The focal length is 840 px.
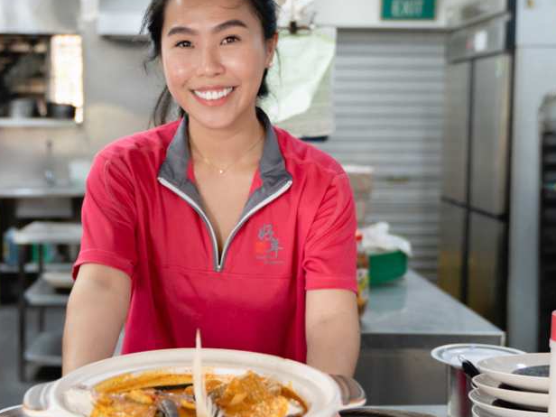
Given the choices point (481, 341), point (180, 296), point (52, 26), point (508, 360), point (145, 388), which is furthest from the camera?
point (52, 26)

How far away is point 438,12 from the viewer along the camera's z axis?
790 cm

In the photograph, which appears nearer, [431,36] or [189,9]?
[189,9]

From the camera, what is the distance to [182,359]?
4.33 feet

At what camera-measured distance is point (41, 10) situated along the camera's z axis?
7.68m

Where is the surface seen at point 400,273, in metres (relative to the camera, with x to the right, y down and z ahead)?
(0.57, 0.30, 3.98)

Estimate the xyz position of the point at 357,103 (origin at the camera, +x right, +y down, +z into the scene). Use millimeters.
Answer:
(754, -999, 8179)

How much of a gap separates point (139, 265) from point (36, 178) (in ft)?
20.6

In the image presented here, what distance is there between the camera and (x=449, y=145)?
7.34 metres

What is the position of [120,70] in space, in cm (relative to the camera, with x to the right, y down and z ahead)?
(-149, -130, 794)

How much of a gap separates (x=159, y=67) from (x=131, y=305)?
0.81 metres

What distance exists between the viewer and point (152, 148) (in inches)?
80.4

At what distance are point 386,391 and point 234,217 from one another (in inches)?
53.7

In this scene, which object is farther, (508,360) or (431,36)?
(431,36)

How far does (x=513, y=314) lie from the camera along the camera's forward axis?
6167 millimetres

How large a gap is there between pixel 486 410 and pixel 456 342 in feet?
5.15

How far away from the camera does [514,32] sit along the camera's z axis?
5835 mm

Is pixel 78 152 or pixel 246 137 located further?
pixel 78 152

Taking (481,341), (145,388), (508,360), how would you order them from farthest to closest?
(481,341), (508,360), (145,388)

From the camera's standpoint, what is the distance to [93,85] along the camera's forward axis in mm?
7919

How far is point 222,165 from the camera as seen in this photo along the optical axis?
6.78ft

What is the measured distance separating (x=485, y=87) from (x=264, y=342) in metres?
4.74

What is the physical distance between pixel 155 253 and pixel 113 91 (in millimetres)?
6218
